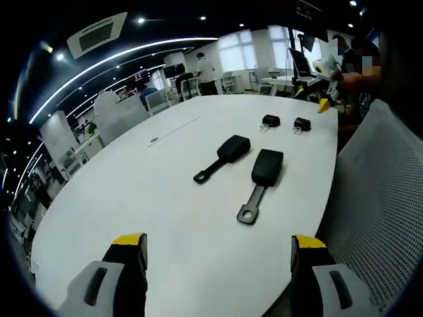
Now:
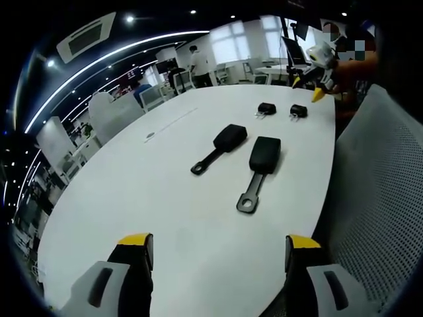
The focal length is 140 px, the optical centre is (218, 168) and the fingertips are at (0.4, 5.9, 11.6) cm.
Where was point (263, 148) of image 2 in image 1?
[266, 161]
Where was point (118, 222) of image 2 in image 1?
[116, 222]
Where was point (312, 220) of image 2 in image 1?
[311, 231]
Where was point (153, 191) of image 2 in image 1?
[153, 196]
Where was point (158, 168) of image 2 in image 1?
[161, 173]
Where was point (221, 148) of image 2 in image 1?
[224, 158]
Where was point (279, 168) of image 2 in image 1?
[281, 181]
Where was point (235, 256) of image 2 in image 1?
[234, 265]
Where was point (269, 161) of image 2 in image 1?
[271, 174]
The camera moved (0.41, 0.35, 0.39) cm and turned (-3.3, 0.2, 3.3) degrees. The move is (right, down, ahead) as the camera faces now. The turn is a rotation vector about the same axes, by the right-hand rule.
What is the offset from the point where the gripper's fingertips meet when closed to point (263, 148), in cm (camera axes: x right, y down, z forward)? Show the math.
In image 1: (266, 161)
Lens distortion: small
Corrected for the turn = (266, 161) rotated by (3.3, -0.2, -3.3) degrees = (265, 150)
Shift in x = 265 - 263 = 2 px, too small to triangulate
Estimated depth ≈ 24.2 cm
Right of the camera ≈ 8.1 cm
Down from the camera ≈ -3.5 cm
Offset = (right, down, depth) - fingertips = (8.1, -3.5, 24.2) - (0.4, 5.9, 11.6) = (7.7, -9.4, 12.6) cm
Would closing now pinch that exact spot? no
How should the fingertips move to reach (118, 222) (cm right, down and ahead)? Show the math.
In image 1: (116, 222)
Lens distortion: too large to triangulate
Estimated depth ≈ 22.9 cm
Right of the camera ≈ -21.4 cm
Down from the camera ≈ 11.6 cm
Offset = (right, down, depth) - fingertips = (-21.4, 11.6, 22.9) - (0.4, 5.9, 11.6) = (-21.8, 5.7, 11.3) cm
Would closing now pinch that exact spot? no
